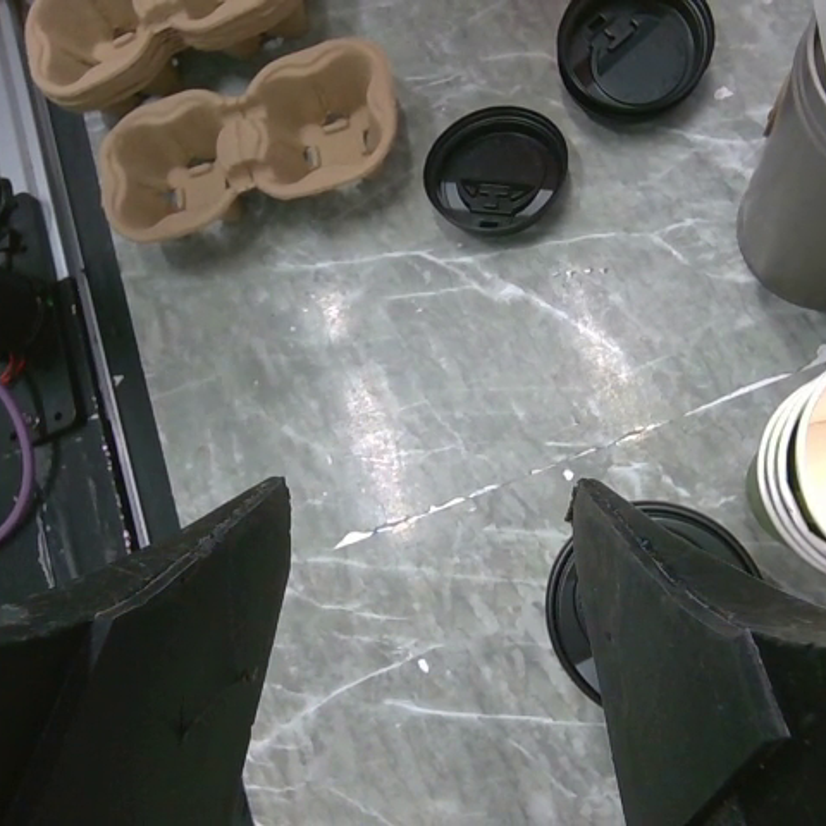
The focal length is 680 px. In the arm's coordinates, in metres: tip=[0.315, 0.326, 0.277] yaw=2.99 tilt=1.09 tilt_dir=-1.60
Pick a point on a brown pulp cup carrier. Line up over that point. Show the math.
Brown pulp cup carrier: at (310, 129)
Spot straight below the gripper: (549, 529)
Error right in the picture ~ -0.161 m
Error up in the picture ~ 0.281 m
Picture right, in the arm's axes = (cos(yaw), sin(yaw)) = (cos(2.99), sin(2.99)) = (-0.989, 0.151)
Picture up, in the arm's axes = (-sin(yaw), cos(yaw)) = (-0.151, -0.989)
Move = error right * picture right + error up * picture up = -0.161 * (-0.989, 0.151) + 0.281 * (-0.151, -0.989) = (0.117, -0.302) m
Target = tip + move = (0.315, 0.326) + (0.117, -0.302) = (0.432, 0.024) m
Length of the move = sqrt(0.117**2 + (-0.302)**2) = 0.324 m
Already lined up (within 0.02 m)? 0.324 >= 0.02, so no
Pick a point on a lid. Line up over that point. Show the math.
Lid: at (498, 167)
Spot straight below the gripper: (549, 529)
Error right in the picture ~ -0.026 m
Error up in the picture ~ 0.231 m
Picture right, in the arm's axes = (cos(yaw), sin(yaw)) = (cos(2.99), sin(2.99)) = (-0.989, 0.151)
Picture up, in the arm's axes = (-sin(yaw), cos(yaw)) = (-0.151, -0.989)
Move = error right * picture right + error up * picture up = -0.026 * (-0.989, 0.151) + 0.231 * (-0.151, -0.989) = (-0.009, -0.232) m
Target = tip + move = (0.315, 0.326) + (-0.009, -0.232) = (0.306, 0.094) m
Length of the move = sqrt((-0.009)**2 + (-0.232)**2) = 0.232 m
Already lined up (within 0.02 m)? 0.232 >= 0.02, so no
